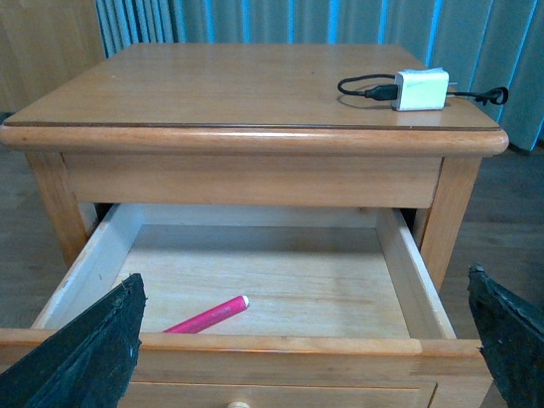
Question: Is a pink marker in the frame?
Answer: Yep

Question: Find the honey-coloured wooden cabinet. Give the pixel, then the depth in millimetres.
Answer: (248,91), 460 millimeters

